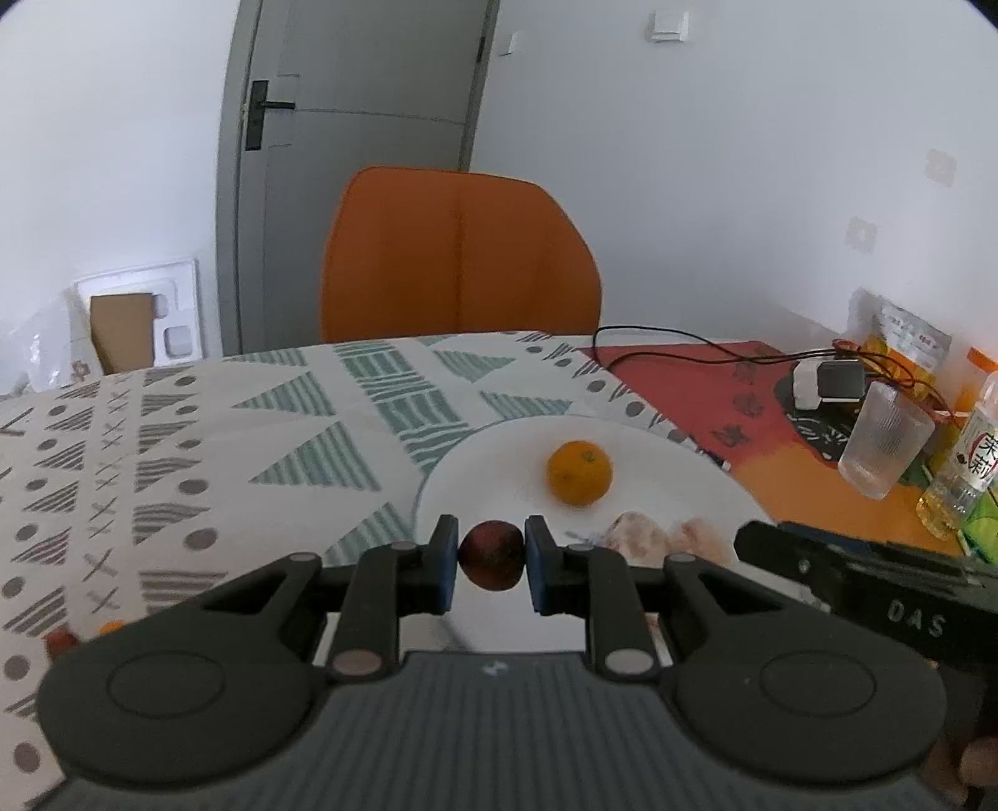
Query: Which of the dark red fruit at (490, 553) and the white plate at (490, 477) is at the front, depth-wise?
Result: dark red fruit
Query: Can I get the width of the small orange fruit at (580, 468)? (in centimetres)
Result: 3.8
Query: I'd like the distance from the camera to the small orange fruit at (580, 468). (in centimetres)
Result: 26.0
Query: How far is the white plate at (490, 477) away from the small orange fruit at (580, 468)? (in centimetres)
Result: 5.1
